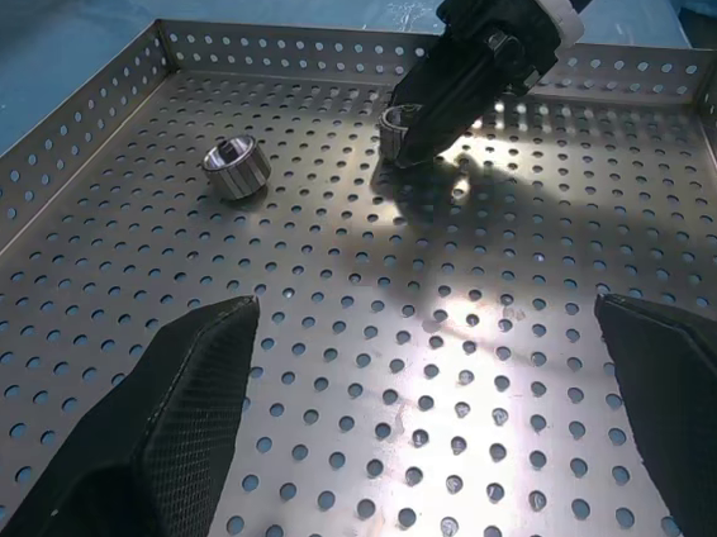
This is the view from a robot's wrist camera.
How far apart are pixel (274, 319) and pixel (108, 101) in real space, point to point?
Answer: 0.208 m
please estimate depth for pixel (274, 319)
Answer: 0.232 m
Check the photo: how much farther is pixel (626, 84) than pixel (250, 237)?
Answer: 0.053 m
Does pixel (645, 461) lie beyond 0.05 m of the camera?
Answer: yes
I want to know how far pixel (56, 418) is from the camera.
Answer: 0.204 m
Let me know the depth of pixel (240, 319).
Answer: 0.091 m
What's the camera's distance to pixel (108, 101)?
Answer: 0.329 m
How far from pixel (645, 461) is pixel (56, 418)?
Answer: 0.212 m
